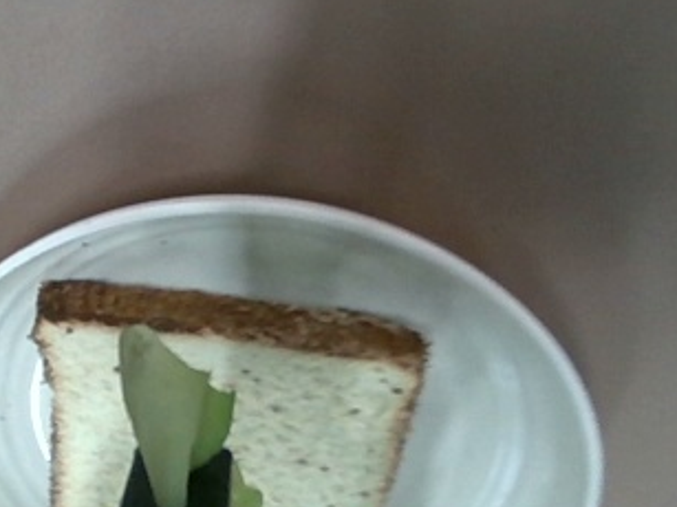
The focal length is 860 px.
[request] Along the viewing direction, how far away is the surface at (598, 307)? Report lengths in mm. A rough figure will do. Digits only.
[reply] 247
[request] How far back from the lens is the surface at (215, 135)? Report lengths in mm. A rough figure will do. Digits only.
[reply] 216
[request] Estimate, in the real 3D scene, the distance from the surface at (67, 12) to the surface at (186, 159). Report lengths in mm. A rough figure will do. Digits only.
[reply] 48
